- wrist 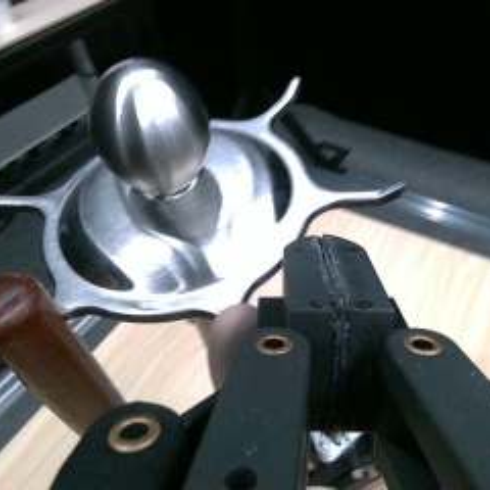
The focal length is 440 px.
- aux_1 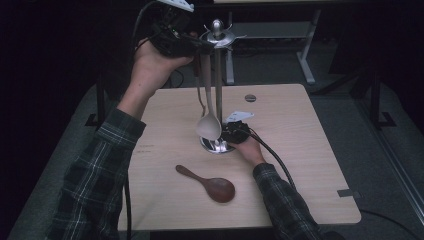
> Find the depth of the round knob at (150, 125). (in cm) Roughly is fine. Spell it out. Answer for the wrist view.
Eleven centimetres.
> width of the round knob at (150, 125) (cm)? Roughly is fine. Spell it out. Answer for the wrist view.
Three centimetres.
